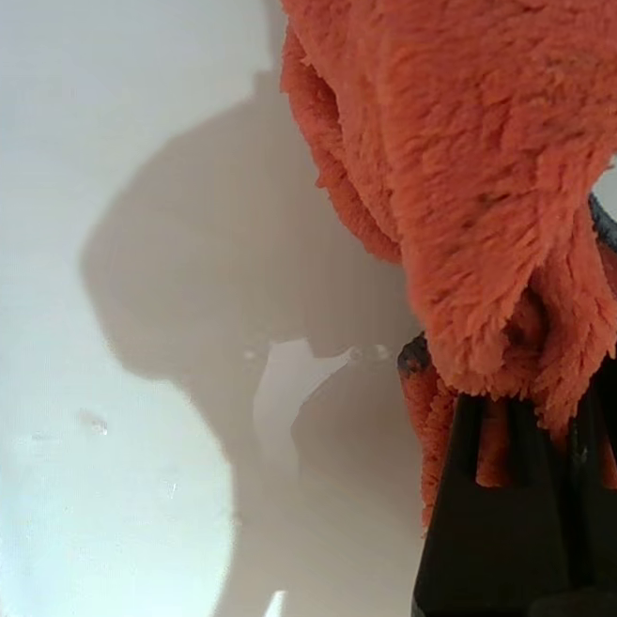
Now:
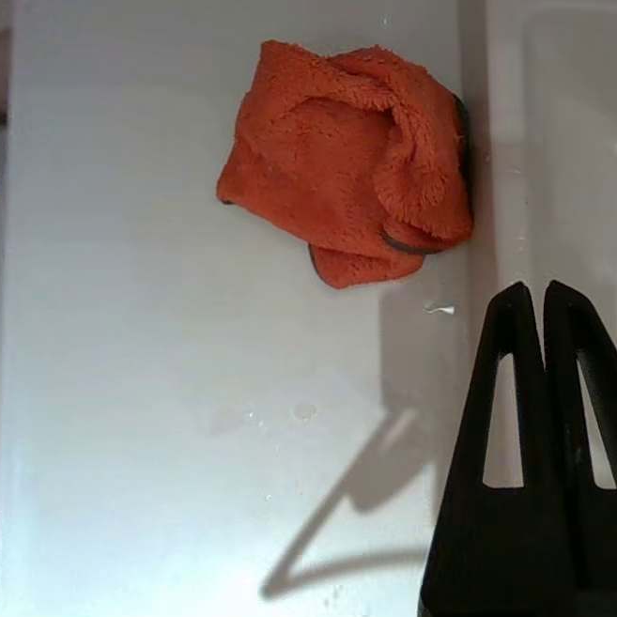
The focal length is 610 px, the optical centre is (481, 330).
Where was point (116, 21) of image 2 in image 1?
[166, 245]
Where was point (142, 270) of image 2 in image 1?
out of view
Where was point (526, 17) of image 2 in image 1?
out of view
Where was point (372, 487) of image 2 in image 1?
out of view
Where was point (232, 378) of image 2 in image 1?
out of view
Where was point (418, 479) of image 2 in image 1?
out of view
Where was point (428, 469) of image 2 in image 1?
out of view
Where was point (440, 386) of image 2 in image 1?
out of view
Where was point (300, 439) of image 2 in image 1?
out of view
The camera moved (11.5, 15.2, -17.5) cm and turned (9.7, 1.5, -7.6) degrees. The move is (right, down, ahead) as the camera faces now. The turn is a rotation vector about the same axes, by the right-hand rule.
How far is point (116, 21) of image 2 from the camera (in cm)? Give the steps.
In image 1: (166, 245)
Lens distortion: small
With the camera's turn undone = (166, 245) rotated by (-9.7, -1.5, 7.6) degrees = (158, 306)
Shift in y = 306 - 21 = 285 px
Pixels from centre = 306 - 330 = -24 px
Depth = (focal length · move down - pixels from centre · move ahead) / shift = (610 · 15.2 - (-24) · (-17.5)) / 285 = (9272 - 420) / 285 = 8852 / 285 = 31.1 cm
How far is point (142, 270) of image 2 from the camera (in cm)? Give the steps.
In image 1: out of view, so can't triangulate
Estimated depth ≈ 29.3 cm
